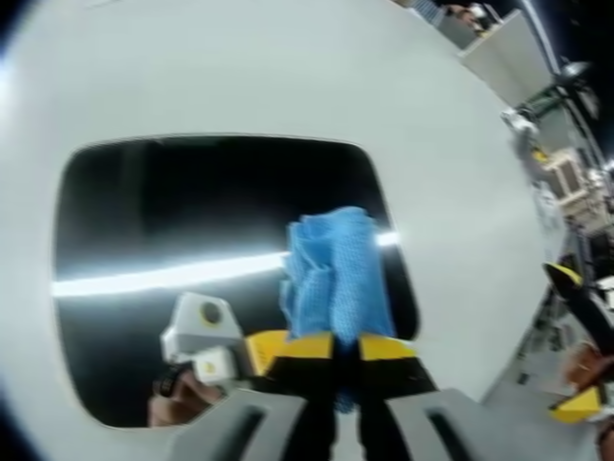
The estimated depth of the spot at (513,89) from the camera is 731 millimetres.
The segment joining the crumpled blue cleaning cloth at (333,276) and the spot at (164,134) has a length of 138 millimetres.
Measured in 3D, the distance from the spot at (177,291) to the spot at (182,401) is 60 millimetres.
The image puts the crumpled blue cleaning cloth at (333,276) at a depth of 127 millimetres.
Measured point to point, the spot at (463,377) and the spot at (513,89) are 1343 millimetres apart.
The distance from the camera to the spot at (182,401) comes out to 92 millimetres.
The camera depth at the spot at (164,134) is 130 millimetres.
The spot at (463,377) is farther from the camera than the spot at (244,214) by 25 millimetres.
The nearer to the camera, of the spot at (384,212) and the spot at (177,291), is the spot at (177,291).
